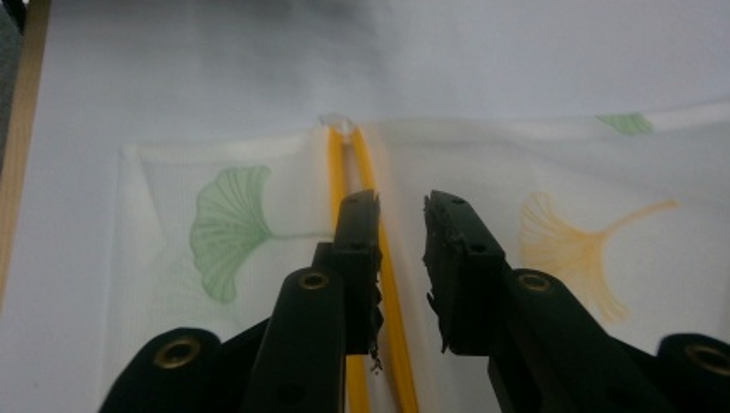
(1) What's the depth of the surface at (458, 31) in this frame, in m? Reply in plain English.
Solution: The distance from the camera to the surface at (458, 31) comes out to 0.205 m.
(2) Which is closer to where the photo was taken from, the surface at (587, 90) or the yellow zip strip located at (393, 315)? Reply in plain English.
Solution: Between the yellow zip strip located at (393, 315) and the surface at (587, 90), the nearer to the camera turns out to be the yellow zip strip located at (393, 315).
(3) Depth estimate for the surface at (155, 190), please. In m, please. Reply in plain English.
Solution: The distance from the camera to the surface at (155, 190) is 0.153 m.
